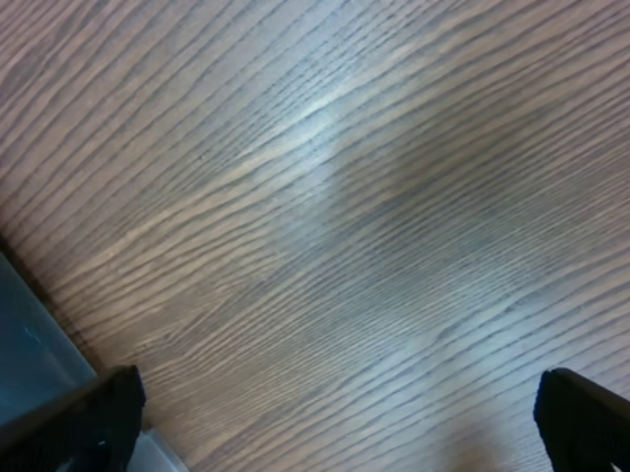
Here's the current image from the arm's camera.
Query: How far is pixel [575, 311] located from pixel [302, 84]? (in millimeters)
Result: ~219 millimeters
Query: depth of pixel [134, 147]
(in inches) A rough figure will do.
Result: ~11 inches
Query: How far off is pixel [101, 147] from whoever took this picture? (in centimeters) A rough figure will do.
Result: ~27 centimeters
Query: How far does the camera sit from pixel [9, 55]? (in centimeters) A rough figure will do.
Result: ~27 centimeters
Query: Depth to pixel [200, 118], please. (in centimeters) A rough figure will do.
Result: ~26 centimeters
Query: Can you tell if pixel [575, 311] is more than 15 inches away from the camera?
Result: Nope
